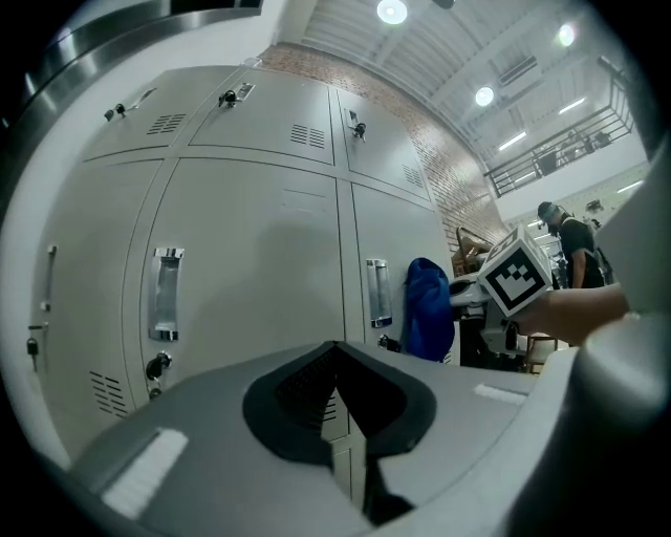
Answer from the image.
- the surface at (330, 219) or the surface at (207, 328) nearer to camera
A: the surface at (207, 328)
B: the surface at (330, 219)
- A
- Work out how far the handle near (376, 294) is from the camera's viewpoint.
A: 0.131 meters
B: 0.039 meters
C: 0.072 meters
D: 0.241 meters
- D
- What's the camera depth reading for the cloth near (428, 310)?
A: 0.207 meters
B: 0.141 meters
- A
- Farther one, the surface at (241, 360) or the surface at (433, 346)?
A: the surface at (433, 346)
B: the surface at (241, 360)
- A
- Is the surface at (345, 297) nearer than 0.3 meters to the camera or not?
A: Yes
B: No
- A
- how far between the handle near (376, 294) and the cloth near (428, 310)
A: 0.056 meters
B: 0.081 meters
- B
